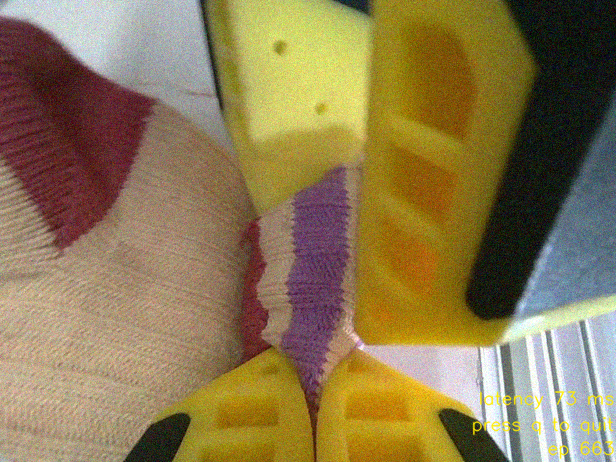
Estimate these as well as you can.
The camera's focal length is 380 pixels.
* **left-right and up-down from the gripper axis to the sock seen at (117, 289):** 2 in to the left / 1 in up
